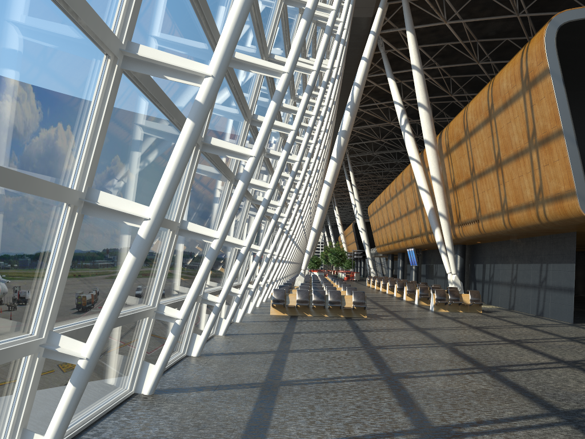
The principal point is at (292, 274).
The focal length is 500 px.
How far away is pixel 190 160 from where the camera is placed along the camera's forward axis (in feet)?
20.9

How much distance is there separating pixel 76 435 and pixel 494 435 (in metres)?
4.21

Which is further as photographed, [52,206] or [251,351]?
[251,351]

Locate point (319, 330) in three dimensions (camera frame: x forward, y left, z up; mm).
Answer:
(13329, -718, -1478)

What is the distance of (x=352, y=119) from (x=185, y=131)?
20455mm

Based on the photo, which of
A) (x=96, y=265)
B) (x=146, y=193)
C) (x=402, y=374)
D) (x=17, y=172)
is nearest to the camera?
(x=17, y=172)

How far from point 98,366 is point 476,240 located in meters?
21.4

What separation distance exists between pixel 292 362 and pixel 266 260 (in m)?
6.03

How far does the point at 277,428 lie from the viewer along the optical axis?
17.3ft

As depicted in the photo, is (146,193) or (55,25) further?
(146,193)

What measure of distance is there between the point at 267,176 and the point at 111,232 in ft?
31.4

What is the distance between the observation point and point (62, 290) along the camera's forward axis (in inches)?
150

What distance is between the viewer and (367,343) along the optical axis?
1125 cm

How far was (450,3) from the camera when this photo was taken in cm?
2894

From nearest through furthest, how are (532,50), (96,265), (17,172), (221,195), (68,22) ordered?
(17,172) → (68,22) → (96,265) → (221,195) → (532,50)

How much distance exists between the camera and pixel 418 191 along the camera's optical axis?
96.5ft

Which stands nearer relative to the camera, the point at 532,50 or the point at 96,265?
the point at 96,265

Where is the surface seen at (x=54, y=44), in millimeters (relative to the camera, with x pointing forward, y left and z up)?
(3007, 1420, 1368)

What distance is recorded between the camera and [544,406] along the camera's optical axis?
6378 millimetres

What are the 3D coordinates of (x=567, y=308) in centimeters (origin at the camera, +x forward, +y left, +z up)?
(1699, -928, -117)

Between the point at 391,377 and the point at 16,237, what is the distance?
19.6 ft

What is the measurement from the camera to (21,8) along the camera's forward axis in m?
2.65

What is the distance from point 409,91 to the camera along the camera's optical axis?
45.1 m
